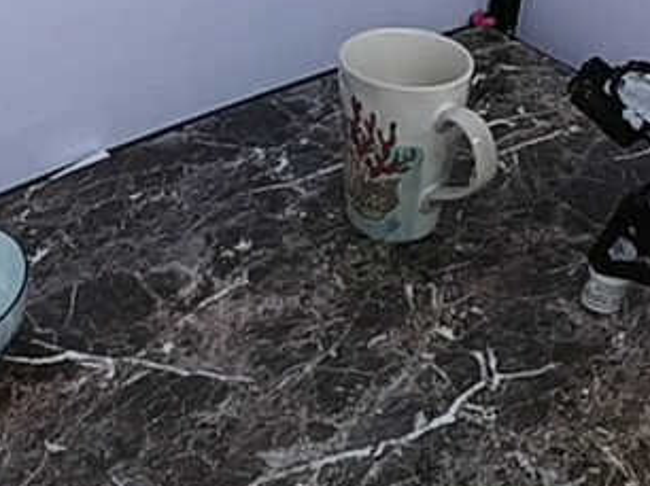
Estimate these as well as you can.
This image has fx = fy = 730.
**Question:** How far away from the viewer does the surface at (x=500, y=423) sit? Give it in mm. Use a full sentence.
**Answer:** In camera coordinates, the surface at (x=500, y=423) has a depth of 425 millimeters.

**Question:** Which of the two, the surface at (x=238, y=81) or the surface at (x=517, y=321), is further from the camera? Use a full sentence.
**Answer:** Checking the surface at (x=238, y=81) against the surface at (x=517, y=321), the farther from the camera turns out to be the surface at (x=238, y=81).

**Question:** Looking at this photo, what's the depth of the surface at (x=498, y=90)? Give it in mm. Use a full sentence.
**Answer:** Looking through the camera, the surface at (x=498, y=90) is about 726 millimeters away.

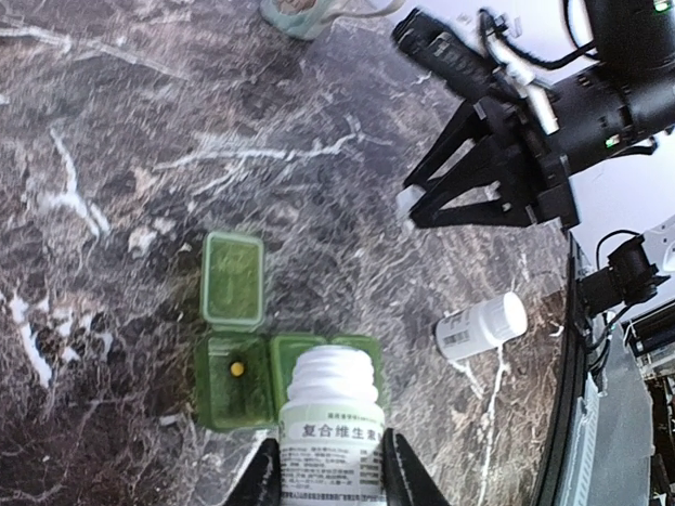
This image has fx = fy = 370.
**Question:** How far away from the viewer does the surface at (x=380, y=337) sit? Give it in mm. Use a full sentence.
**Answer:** In camera coordinates, the surface at (x=380, y=337) has a depth of 221 millimeters.

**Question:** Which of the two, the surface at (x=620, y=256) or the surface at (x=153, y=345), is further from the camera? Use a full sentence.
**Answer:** Checking the surface at (x=620, y=256) against the surface at (x=153, y=345), the farther from the camera turns out to be the surface at (x=620, y=256).

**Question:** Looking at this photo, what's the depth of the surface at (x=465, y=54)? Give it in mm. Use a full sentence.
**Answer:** Looking through the camera, the surface at (x=465, y=54) is about 152 millimeters away.

